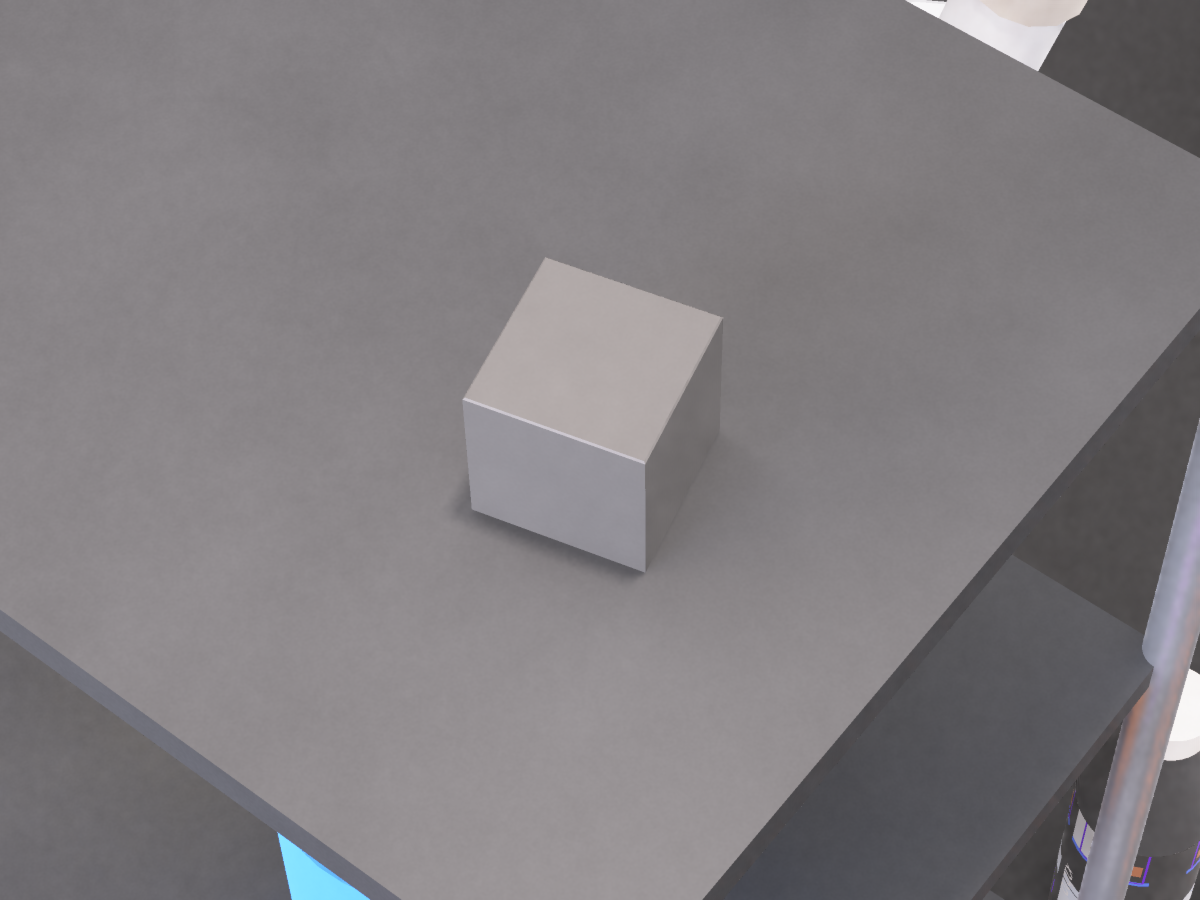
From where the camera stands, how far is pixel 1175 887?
1073 mm

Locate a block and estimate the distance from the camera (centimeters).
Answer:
[594, 413], 55.6 centimeters

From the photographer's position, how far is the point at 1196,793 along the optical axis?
3.376ft

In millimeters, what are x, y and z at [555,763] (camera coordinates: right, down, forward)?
(-8, 58, 556)

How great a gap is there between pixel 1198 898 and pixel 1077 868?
83 mm

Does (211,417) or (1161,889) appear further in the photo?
(1161,889)

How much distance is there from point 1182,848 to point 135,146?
1.782 feet

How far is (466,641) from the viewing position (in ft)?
1.88

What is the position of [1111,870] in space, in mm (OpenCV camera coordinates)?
(147, 121, 864)

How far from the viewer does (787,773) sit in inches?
21.82

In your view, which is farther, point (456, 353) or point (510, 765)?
point (456, 353)

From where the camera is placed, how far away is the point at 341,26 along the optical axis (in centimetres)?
66.5

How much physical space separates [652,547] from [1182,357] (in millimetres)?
754

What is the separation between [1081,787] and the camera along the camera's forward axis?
1052 millimetres

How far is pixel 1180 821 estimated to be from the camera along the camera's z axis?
1.03 meters

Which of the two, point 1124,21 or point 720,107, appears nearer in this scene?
point 720,107

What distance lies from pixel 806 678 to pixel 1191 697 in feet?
1.56

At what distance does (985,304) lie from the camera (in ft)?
2.02
